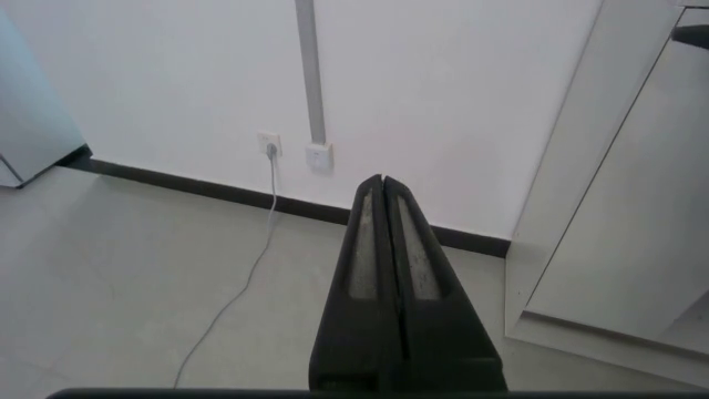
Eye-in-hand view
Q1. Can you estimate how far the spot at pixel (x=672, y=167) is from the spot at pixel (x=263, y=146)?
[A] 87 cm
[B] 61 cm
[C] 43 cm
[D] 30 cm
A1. [A] 87 cm

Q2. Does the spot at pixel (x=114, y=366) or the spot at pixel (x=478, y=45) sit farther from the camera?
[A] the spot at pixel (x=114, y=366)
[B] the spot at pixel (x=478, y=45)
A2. [A] the spot at pixel (x=114, y=366)

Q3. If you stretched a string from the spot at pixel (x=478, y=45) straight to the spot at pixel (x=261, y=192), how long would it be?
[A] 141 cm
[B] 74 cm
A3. [B] 74 cm

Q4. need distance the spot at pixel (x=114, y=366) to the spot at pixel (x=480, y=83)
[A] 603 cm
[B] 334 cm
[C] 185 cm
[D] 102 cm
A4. [D] 102 cm

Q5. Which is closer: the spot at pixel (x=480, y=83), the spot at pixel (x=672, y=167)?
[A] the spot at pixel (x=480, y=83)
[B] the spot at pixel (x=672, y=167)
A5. [B] the spot at pixel (x=672, y=167)

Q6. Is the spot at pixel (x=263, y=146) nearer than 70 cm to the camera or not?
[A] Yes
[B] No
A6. [B] No

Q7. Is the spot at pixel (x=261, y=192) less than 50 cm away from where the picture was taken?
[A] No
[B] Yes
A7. [A] No

